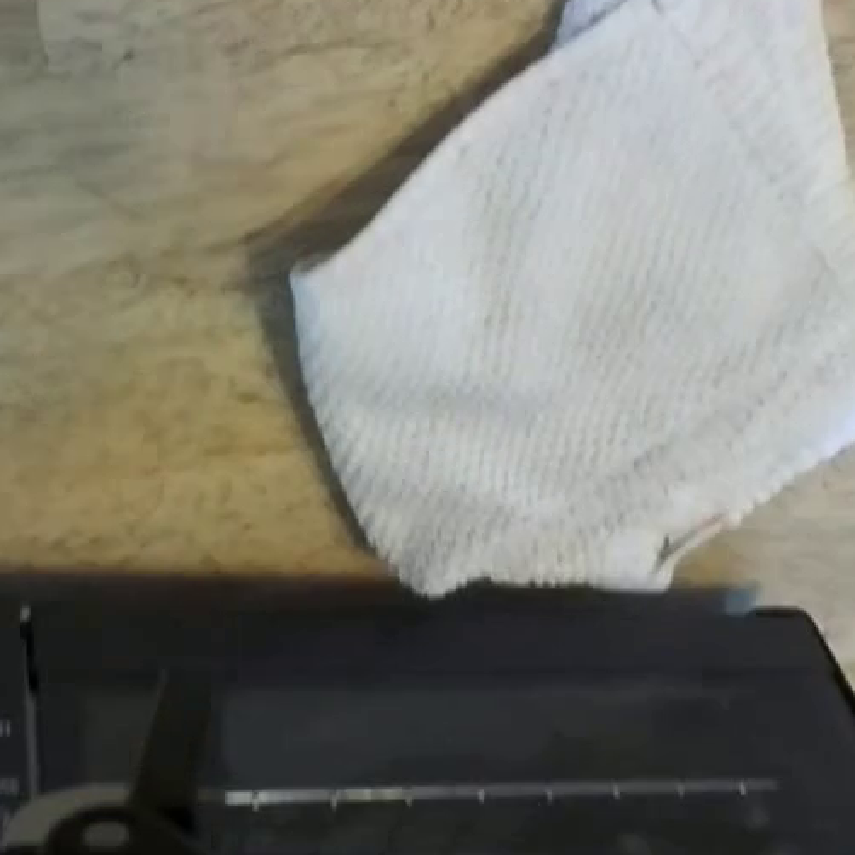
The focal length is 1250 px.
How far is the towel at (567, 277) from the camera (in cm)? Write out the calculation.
True span ≈ 16.6 cm
Edge pixels: (300, 372), (849, 177)
Span in pixels = √((849 - 300)² + (372 - 177)²) = 583 px
Depth = focal length · true span / span in pixels = 1250 · 16.6 / 583 = 35.6 cm
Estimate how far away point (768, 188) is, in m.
0.351
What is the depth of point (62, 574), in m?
0.398
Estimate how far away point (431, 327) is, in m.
0.359
